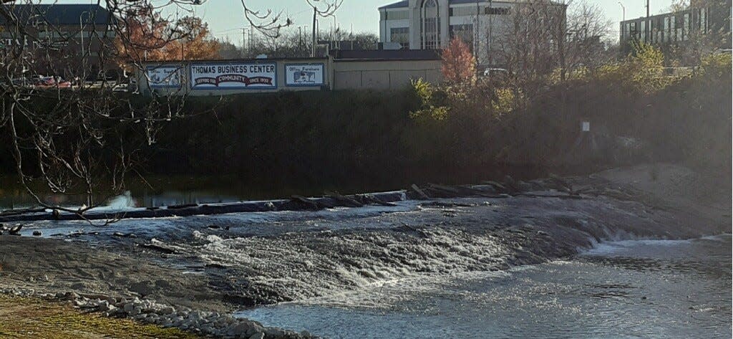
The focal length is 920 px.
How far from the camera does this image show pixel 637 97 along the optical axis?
132 feet

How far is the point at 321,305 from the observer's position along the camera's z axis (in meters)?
13.9

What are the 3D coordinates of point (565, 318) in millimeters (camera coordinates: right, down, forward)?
(2858, 2142, 13305)

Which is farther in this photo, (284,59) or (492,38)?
(492,38)

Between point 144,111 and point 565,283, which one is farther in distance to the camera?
point 565,283

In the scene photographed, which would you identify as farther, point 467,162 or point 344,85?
point 344,85

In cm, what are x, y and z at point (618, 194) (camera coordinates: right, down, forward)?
(759, 75, 2780)

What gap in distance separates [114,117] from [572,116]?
33519 millimetres

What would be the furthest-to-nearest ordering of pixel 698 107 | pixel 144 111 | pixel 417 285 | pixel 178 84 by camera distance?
pixel 178 84 → pixel 698 107 → pixel 417 285 → pixel 144 111

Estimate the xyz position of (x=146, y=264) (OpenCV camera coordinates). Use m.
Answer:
(-3.71, 1.60, 15.57)

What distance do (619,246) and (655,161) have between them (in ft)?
59.6

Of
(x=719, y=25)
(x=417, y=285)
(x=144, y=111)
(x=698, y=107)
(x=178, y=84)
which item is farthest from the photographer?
(x=719, y=25)

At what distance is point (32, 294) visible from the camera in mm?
12328

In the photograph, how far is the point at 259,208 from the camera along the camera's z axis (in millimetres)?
22641

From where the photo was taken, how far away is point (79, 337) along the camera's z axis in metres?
9.85

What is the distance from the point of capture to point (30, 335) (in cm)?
976

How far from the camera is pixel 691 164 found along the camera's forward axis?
35938 millimetres

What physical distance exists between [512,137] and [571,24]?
439 inches

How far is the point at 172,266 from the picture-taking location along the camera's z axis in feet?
51.2

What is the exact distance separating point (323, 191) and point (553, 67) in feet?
52.1

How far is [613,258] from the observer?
19.0 meters

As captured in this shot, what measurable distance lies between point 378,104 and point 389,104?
0.85 meters

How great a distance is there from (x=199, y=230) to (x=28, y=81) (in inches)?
297
